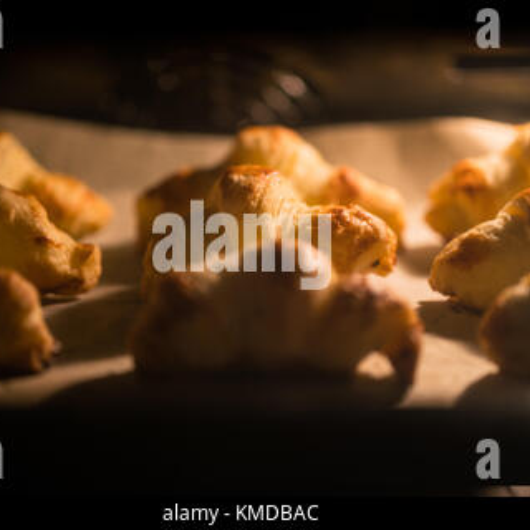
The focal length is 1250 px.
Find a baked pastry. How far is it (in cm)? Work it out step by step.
Location: (272, 323)
Endpoints: (136, 323), (418, 323)
Apparent size = 418 - 136 = 282 px
Actual size: about 11.0 cm
Distance = focal length * actual size / apparent size = 1250 * 11.0 / 282 = 48.8 cm
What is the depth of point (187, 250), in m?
0.604
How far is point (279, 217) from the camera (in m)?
0.593
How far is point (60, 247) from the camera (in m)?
0.598
